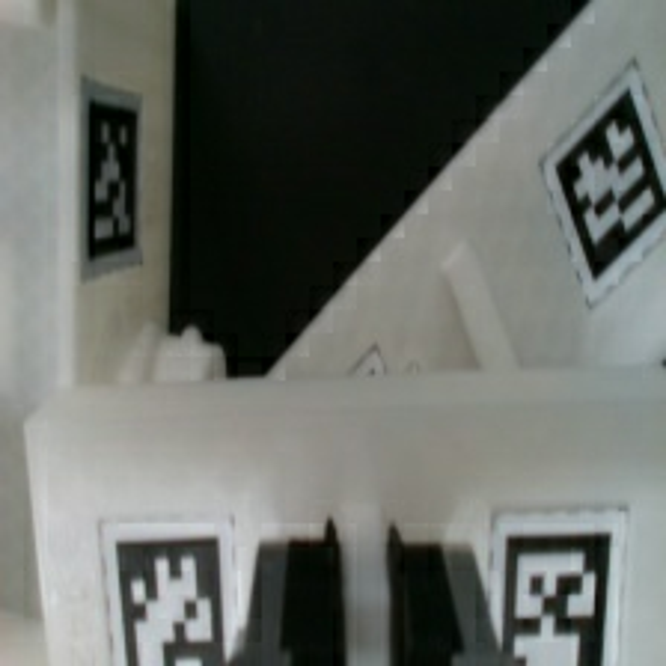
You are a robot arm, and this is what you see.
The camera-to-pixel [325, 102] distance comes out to 14 centimetres.
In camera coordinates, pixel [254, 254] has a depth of 14 centimetres.
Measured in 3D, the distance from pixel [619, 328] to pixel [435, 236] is 5 centimetres.
